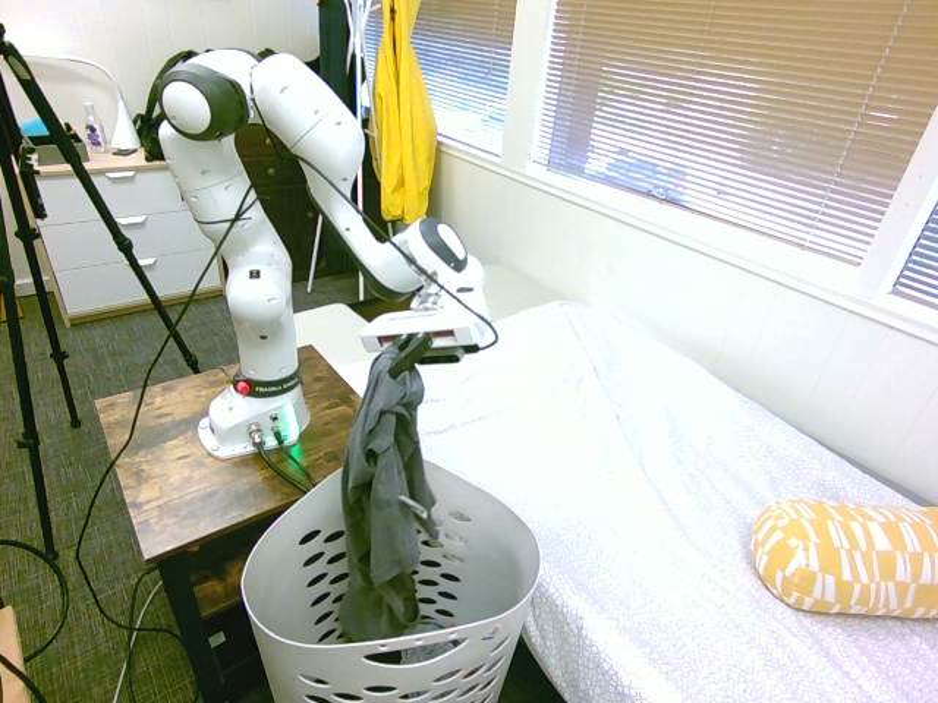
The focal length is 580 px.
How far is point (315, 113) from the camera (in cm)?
84.9
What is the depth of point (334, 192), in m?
0.93
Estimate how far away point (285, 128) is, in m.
0.87
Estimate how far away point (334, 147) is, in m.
0.87
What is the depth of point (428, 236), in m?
0.94
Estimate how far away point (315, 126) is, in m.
0.85
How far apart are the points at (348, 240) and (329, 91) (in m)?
0.23
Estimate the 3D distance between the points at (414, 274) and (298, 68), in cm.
35.0
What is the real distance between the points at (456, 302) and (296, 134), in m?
0.35
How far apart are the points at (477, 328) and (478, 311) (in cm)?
2.6
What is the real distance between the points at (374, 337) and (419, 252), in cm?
16.2
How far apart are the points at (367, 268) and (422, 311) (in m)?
0.15
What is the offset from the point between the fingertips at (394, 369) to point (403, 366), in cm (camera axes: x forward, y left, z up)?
0.7, -1.1, 0.4
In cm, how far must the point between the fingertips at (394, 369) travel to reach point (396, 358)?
1.7
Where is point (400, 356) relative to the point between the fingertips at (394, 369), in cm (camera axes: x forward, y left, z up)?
0.6, -0.7, 1.8
